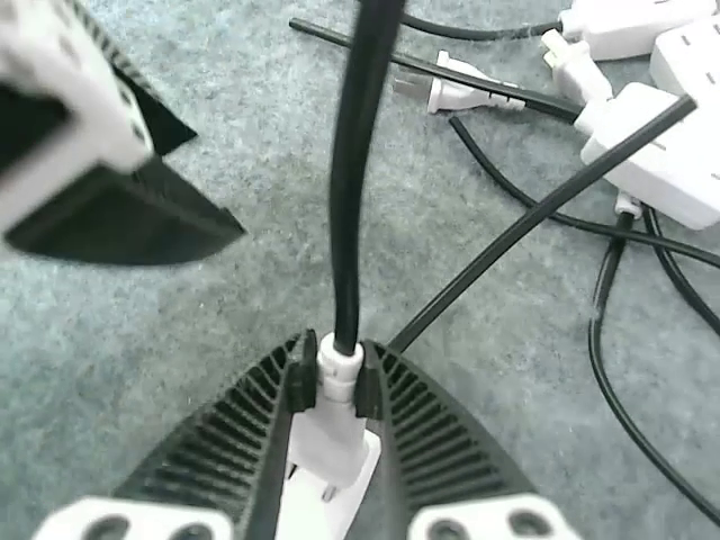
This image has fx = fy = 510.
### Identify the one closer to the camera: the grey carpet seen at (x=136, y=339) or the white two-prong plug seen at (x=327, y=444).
The white two-prong plug

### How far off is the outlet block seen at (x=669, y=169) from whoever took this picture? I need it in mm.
163 mm

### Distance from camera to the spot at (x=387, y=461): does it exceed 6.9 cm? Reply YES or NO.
YES

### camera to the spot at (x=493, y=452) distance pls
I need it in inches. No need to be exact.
4 in

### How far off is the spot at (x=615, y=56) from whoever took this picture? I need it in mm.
220 mm

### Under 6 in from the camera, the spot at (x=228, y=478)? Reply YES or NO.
YES

